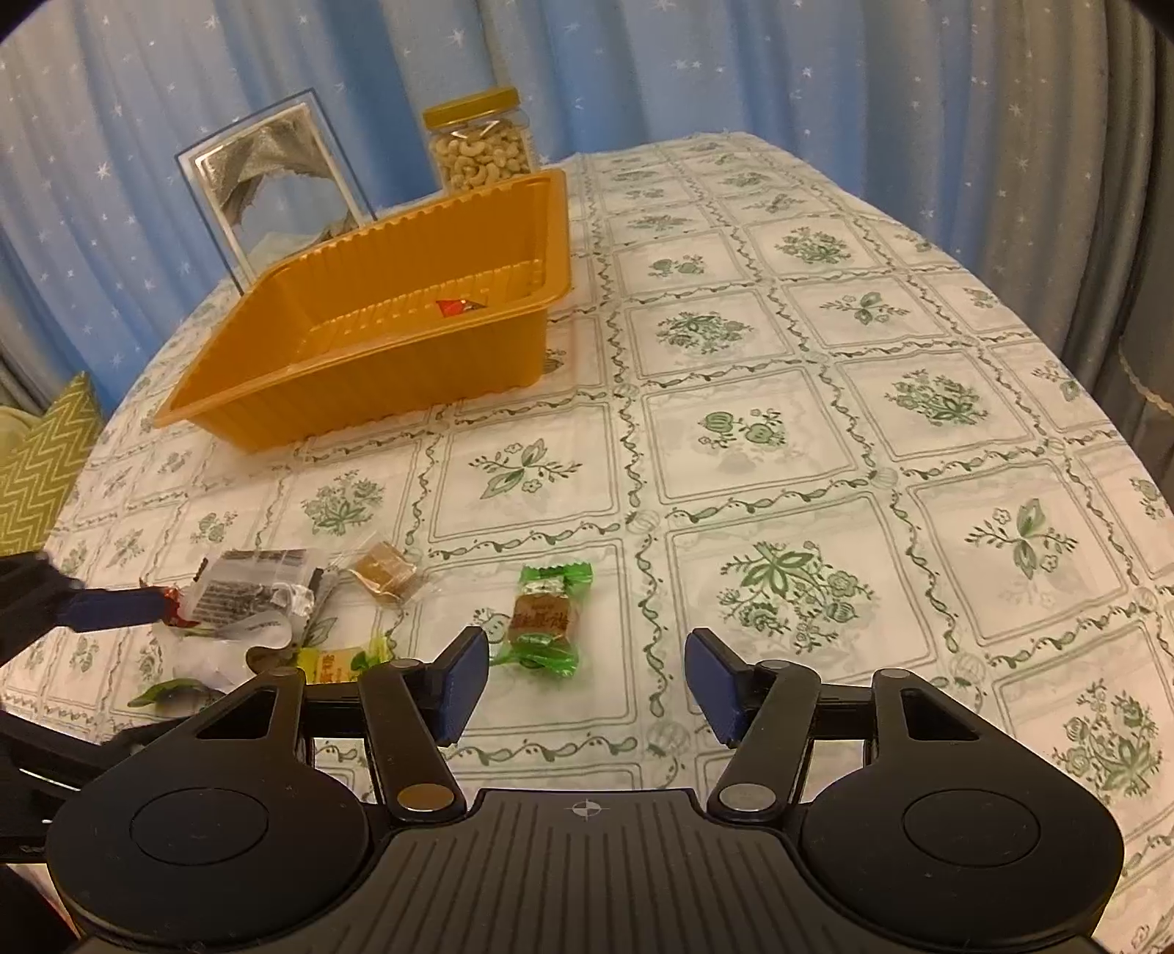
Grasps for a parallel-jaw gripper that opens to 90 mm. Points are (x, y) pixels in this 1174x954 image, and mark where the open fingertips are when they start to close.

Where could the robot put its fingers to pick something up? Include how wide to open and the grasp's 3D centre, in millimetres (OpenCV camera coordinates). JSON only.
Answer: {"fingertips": [[355, 603], [414, 545]], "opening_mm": 35, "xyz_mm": [-84, 28, 218]}

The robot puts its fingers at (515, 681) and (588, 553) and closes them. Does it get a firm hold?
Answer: Yes

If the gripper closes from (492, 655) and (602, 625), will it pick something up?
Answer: Yes

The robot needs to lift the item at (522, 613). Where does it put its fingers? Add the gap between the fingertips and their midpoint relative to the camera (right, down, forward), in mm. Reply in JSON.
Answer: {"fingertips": [[490, 614], [607, 619]], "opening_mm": 43, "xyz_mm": [-14, 39, 190]}

